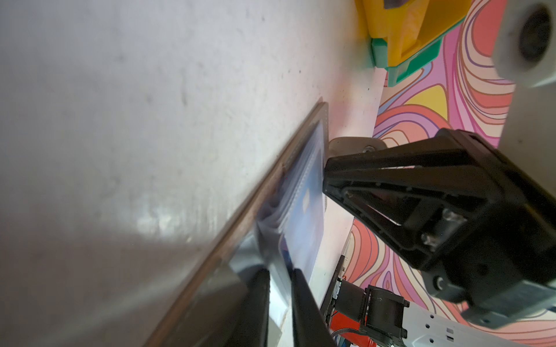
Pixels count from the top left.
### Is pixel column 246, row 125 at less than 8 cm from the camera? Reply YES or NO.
YES

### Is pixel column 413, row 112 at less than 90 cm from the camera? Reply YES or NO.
YES

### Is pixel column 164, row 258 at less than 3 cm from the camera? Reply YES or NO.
NO

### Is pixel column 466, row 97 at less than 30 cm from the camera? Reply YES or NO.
NO

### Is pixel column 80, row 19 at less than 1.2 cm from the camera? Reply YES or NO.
NO

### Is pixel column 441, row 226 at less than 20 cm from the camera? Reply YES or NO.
YES

